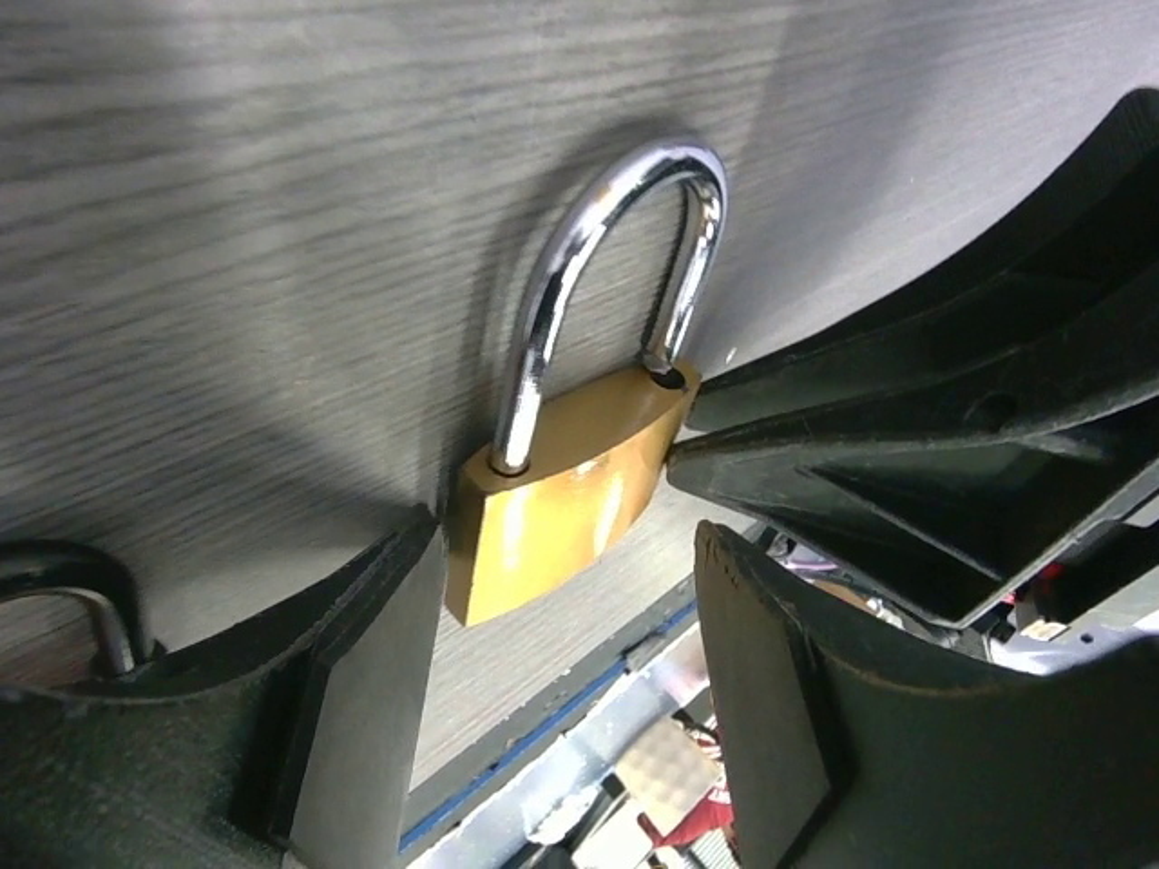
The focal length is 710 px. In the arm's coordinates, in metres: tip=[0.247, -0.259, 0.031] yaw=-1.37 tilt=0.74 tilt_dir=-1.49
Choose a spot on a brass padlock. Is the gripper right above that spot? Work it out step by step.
Brass padlock: at (565, 478)
Going straight down, the gripper lands at: (554, 514)
Offset right in the picture: about 0.004 m
Offset up in the picture: about 0.009 m
Picture right, in the arm's axes = (cos(yaw), sin(yaw)) = (cos(-1.37), sin(-1.37)) = (0.199, -0.980)
Picture up, in the arm's axes = (-sin(yaw), cos(yaw)) = (0.980, 0.199)
Move = offset right * picture right + offset up * picture up = 0.004 * (0.199, -0.980) + 0.009 * (0.980, 0.199) = (0.010, -0.002) m
Goal = tip + move = (0.247, -0.259) + (0.010, -0.002) = (0.257, -0.261) m
Distance to move = sqrt(0.010^2 + (-0.002)^2) = 0.010 m
Lined up (within 0.02 m)? 0.010 < 0.02, so yes
